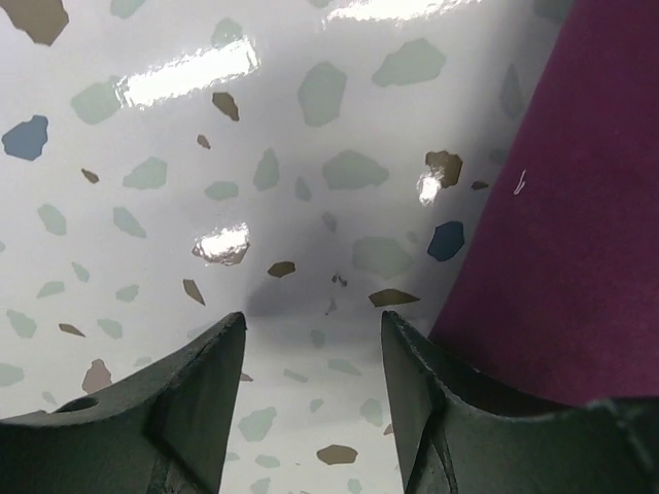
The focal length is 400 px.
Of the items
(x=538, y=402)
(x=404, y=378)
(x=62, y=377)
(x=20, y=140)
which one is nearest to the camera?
(x=538, y=402)

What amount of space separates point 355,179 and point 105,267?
0.326 ft

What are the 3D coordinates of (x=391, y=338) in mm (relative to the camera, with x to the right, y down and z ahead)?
(17, 27, 126)

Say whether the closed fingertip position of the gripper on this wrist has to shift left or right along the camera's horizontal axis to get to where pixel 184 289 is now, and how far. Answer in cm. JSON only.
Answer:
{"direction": "left", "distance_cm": 5.0}

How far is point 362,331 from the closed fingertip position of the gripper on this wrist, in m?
0.023

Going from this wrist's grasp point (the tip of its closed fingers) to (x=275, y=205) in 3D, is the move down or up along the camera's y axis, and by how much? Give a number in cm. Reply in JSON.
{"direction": "up", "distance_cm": 4.0}

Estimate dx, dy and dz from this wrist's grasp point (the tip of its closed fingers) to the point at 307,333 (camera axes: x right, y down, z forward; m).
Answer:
(-0.003, 0.009, 0.012)

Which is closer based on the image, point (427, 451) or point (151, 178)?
point (427, 451)

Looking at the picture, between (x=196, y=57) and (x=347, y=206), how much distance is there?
65 mm

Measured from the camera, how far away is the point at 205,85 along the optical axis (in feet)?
0.402

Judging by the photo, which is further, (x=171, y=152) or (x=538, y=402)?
(x=171, y=152)

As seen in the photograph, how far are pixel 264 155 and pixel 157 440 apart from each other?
8.9 centimetres

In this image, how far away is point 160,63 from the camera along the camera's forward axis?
120mm

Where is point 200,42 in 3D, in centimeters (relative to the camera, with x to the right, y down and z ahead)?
(-4.0, -6.1, 11.7)

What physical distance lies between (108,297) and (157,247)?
3.2 centimetres

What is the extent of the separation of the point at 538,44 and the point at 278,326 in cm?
12.9

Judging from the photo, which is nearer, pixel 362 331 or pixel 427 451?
pixel 427 451

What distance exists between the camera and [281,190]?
136 millimetres

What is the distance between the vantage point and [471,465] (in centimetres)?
6.1

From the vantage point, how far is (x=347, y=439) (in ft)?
0.609

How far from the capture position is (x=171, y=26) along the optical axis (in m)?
0.116

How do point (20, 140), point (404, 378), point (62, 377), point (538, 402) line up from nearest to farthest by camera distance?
point (538, 402), point (404, 378), point (20, 140), point (62, 377)

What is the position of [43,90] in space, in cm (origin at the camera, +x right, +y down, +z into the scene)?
(-9.1, -5.0, 12.4)

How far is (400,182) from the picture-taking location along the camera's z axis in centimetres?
13.4

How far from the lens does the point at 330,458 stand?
0.191 meters

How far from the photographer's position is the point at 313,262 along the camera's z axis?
14.7 cm

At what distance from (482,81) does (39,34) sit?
0.434ft
